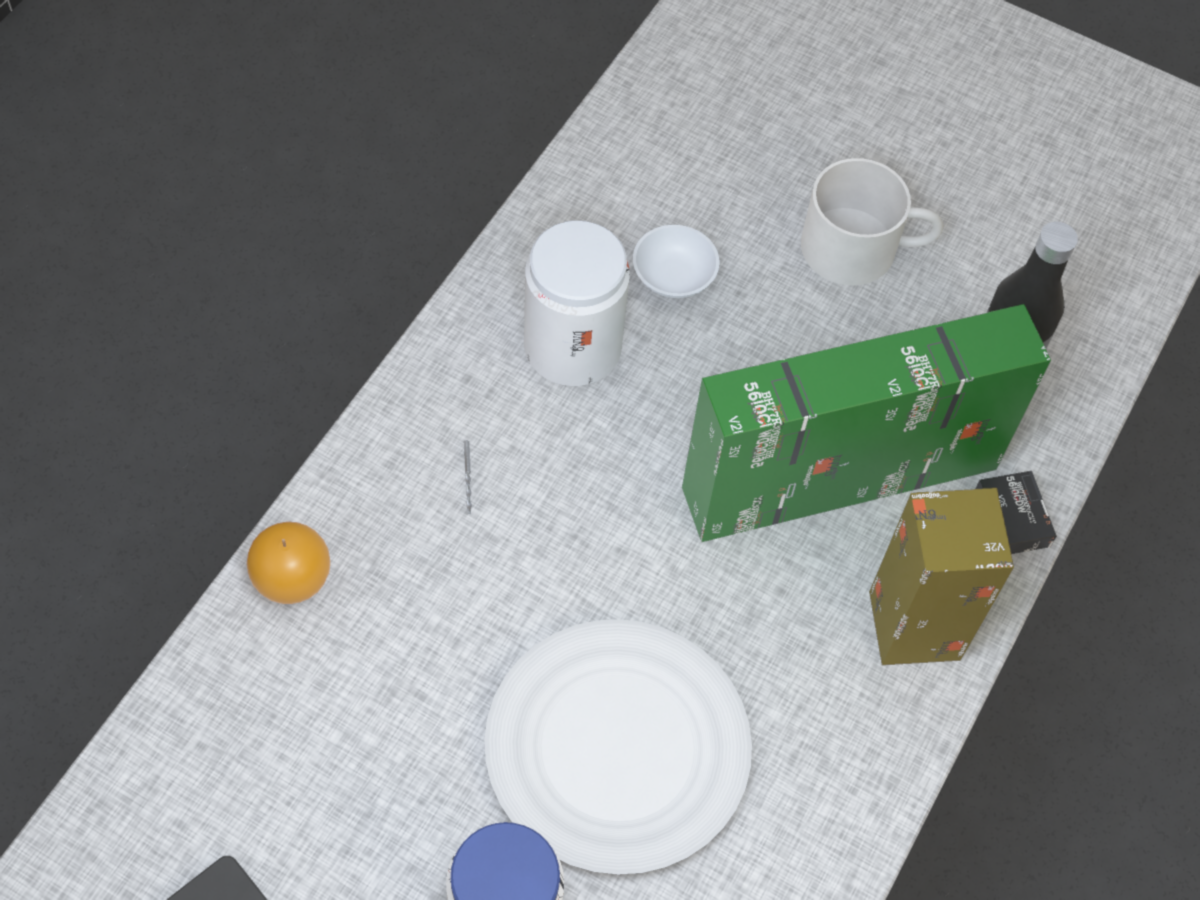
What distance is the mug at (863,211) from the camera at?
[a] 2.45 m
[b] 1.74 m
[b] 1.74 m
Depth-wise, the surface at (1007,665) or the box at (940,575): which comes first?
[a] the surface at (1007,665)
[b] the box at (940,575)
[b] the box at (940,575)
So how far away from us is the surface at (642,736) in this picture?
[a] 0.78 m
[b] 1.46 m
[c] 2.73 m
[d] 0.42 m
[b] 1.46 m
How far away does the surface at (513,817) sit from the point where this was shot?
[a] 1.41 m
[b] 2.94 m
[a] 1.41 m
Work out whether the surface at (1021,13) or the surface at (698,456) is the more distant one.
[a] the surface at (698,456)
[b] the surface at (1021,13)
[b] the surface at (1021,13)
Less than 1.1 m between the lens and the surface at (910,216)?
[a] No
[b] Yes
[a] No
